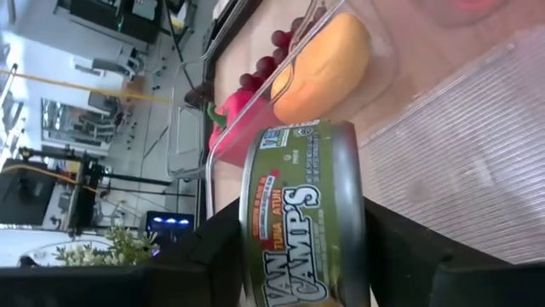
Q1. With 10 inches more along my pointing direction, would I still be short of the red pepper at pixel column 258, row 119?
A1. No

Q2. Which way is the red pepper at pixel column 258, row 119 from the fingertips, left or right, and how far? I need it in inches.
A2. Left 1.0 inches

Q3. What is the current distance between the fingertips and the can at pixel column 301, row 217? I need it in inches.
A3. 1.2 inches

